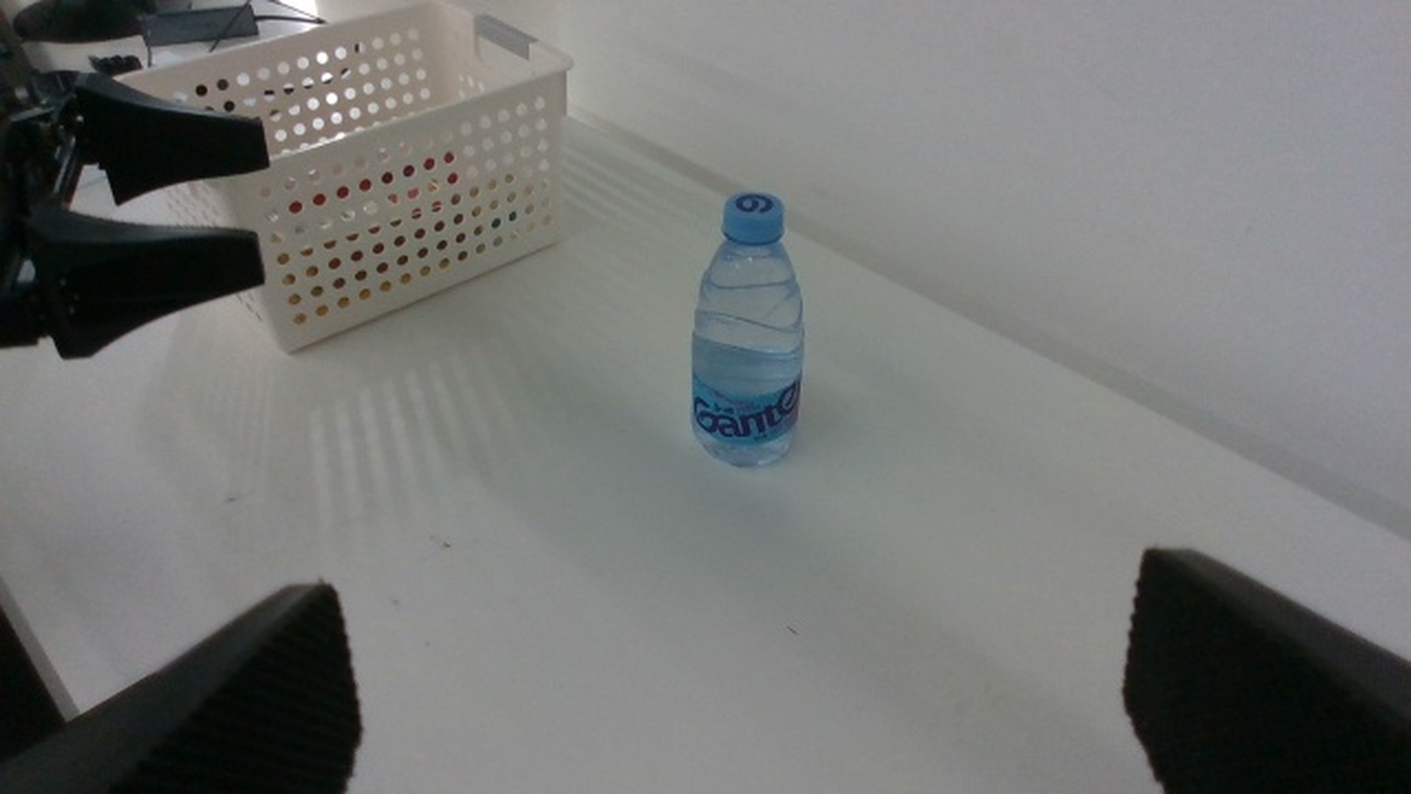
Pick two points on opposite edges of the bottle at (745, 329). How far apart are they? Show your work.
True size: about 6.0 cm
Edges: (695, 329), (803, 329)
Size in the image = 803 - 695 = 108 px
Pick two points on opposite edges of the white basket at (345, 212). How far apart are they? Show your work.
True size: about 27.1 cm
Edges: (183, 222), (566, 87)
Size in the image = sqrt((566 - 183)^2 + (222 - 87)^2) = 406 px
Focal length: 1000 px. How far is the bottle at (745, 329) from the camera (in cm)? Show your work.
Depth = focal length * true size / size in the image = 1000 * 6.0 / 108 = 55.6 cm
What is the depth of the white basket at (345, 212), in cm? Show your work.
Depth = focal length * true size / size in the image = 1000 * 27.1 / 406 = 66.7 cm
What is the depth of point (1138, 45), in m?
0.606
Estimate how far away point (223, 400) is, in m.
0.640
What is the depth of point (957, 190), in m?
0.751
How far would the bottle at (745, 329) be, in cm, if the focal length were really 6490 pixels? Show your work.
Depth = focal length * true size / size in the image = 6490 * 6.0 / 108 = 360.6 cm
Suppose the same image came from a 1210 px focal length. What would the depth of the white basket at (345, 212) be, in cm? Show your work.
Depth = focal length * true size / size in the image = 1210 * 27.1 / 406 = 80.8 cm
